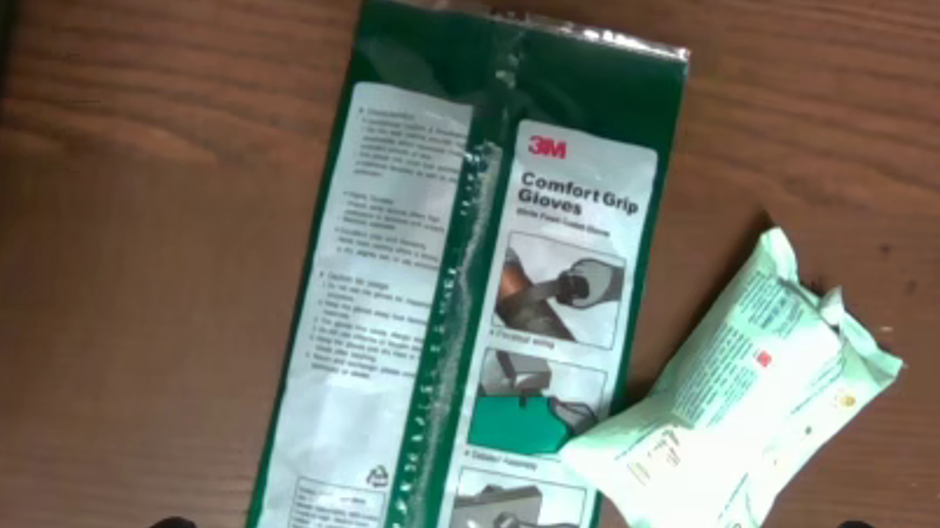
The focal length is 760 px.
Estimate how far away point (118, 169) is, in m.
0.299
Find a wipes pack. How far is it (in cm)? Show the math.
Pixel: (777, 367)
Endpoints: (677, 355), (798, 469)
Size in pixels = √((798 - 677)² + (469 - 355)²) = 166 px
Physical size ≈ 6.5 cm
Distance from the camera = focal length · physical size / size in pixels = 760 · 6.5 / 166 = 29.8 cm
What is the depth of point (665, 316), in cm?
31.6
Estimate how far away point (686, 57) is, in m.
0.323
